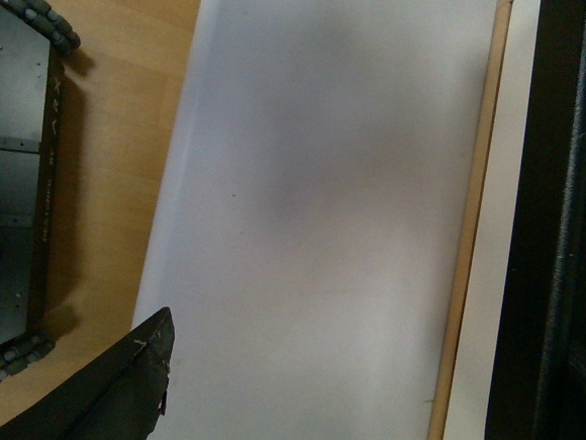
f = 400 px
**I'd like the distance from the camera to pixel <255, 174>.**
Roughly 22.6 centimeters

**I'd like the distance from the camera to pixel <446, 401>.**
Roughly 24.8 centimeters

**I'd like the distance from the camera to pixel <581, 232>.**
Roughly 8.2 centimeters

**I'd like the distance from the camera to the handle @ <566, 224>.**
Roughly 8.3 centimeters

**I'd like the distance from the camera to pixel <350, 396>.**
Roughly 23.8 centimeters

